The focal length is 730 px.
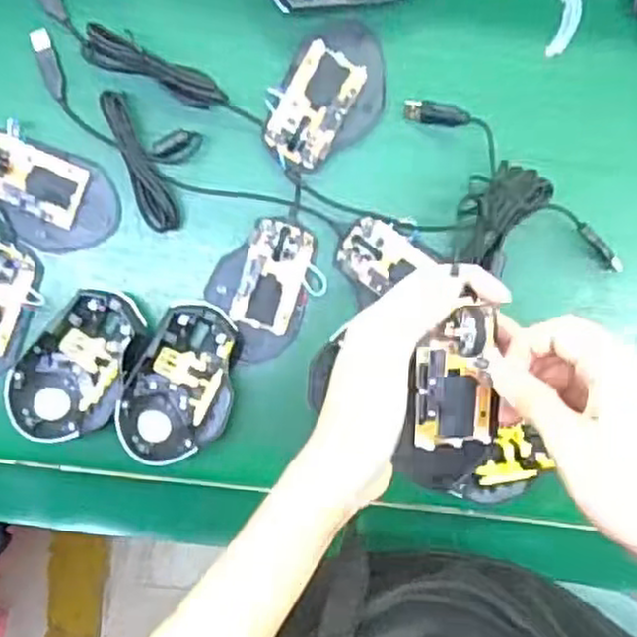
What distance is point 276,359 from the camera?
1.865 ft

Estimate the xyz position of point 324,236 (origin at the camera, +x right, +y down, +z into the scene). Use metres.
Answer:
(0.005, -0.061, 0.573)

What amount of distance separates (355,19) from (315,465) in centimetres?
34.0

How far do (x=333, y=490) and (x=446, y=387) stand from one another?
0.269 ft

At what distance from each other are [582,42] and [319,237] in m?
0.234

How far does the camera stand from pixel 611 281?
1.903ft

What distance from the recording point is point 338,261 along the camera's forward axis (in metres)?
0.566

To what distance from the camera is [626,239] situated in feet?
1.883

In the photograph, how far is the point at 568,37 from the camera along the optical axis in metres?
0.564

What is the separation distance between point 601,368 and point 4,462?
1.460 feet

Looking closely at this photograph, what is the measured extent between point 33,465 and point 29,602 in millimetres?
906

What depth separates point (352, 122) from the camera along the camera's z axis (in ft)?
1.857

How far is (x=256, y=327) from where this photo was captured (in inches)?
22.10

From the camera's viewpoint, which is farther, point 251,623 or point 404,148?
point 404,148

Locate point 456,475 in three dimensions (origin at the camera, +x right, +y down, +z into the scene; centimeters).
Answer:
(10.4, 11.9, 54.3)

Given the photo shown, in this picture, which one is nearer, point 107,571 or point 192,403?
point 192,403

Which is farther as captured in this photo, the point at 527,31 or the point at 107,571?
the point at 107,571

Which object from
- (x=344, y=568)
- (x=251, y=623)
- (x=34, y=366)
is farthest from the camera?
(x=34, y=366)

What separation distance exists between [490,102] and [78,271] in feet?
1.090

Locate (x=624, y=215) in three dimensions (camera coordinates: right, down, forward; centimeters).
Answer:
(23.2, -7.6, 57.2)

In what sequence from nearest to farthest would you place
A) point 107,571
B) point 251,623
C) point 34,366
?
point 251,623, point 34,366, point 107,571

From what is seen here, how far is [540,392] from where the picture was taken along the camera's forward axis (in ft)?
1.174

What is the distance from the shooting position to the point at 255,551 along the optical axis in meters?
0.359
